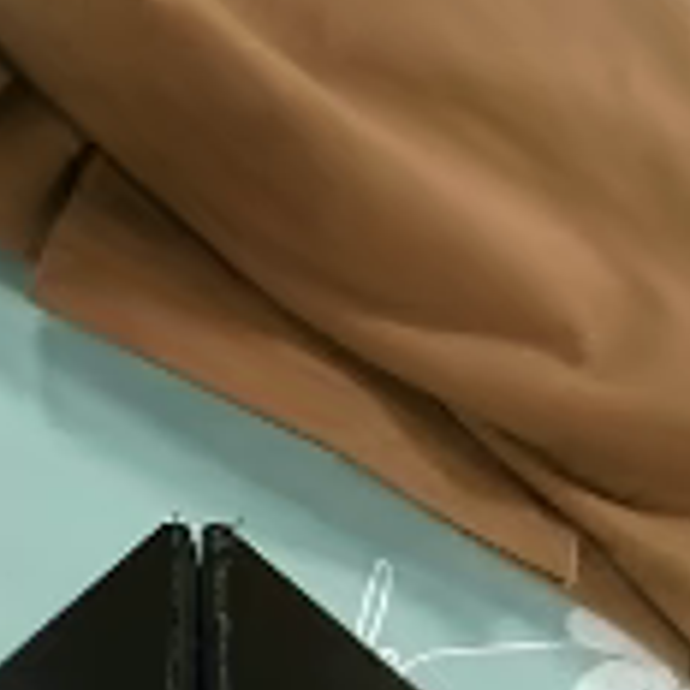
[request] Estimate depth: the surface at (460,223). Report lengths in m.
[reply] 0.359
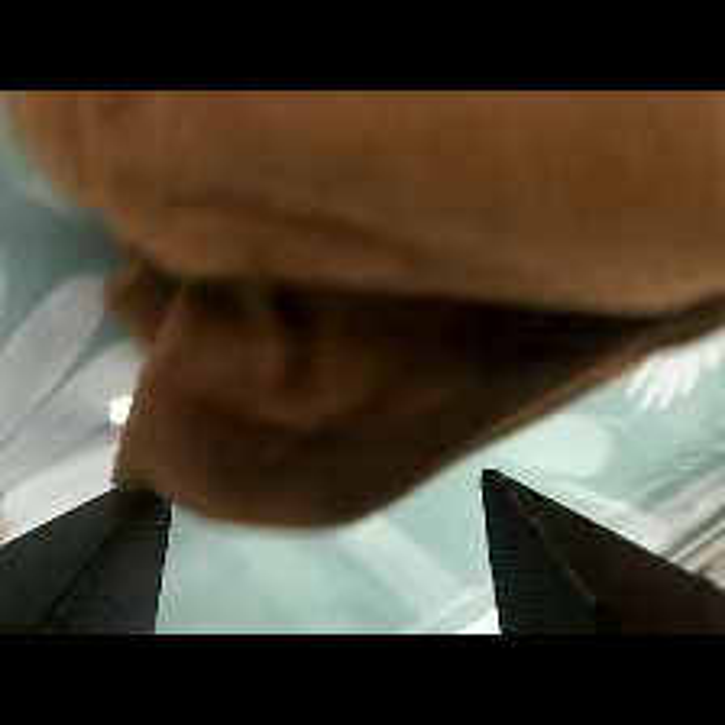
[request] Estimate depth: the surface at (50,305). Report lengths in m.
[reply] 0.152
